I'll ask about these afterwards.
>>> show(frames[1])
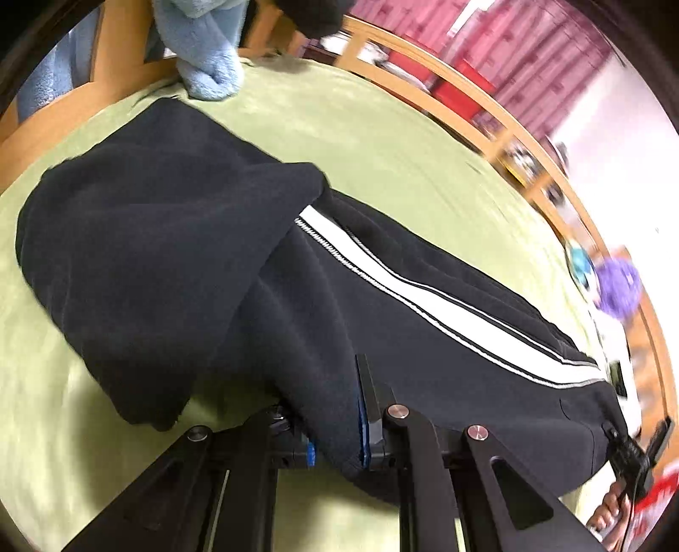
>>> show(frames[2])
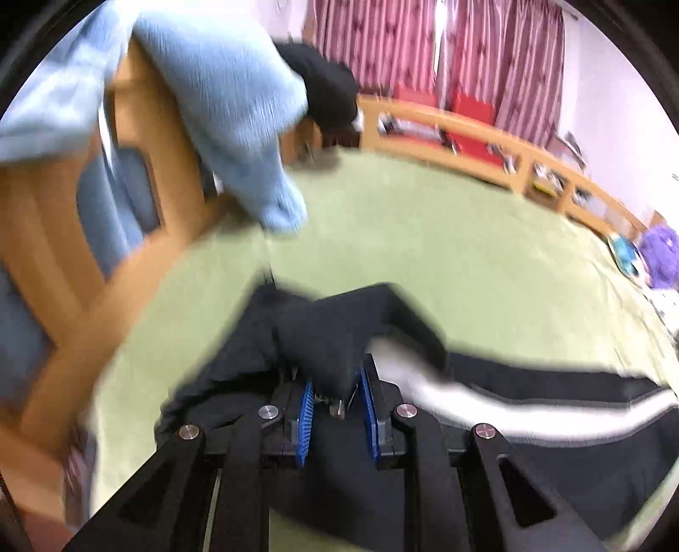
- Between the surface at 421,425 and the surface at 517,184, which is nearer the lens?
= surface at 421,425
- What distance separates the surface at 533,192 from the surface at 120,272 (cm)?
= 212.3
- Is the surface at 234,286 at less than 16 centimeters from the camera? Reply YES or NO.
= NO.
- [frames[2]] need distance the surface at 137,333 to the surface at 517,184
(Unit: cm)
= 126.3
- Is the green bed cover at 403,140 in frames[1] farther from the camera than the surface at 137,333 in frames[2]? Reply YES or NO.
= YES.
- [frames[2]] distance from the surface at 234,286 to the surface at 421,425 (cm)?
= 33.1
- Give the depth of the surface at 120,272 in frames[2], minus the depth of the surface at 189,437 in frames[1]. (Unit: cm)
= 20.9
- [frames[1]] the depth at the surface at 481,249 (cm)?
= 38.6
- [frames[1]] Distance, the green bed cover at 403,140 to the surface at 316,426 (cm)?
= 60.9
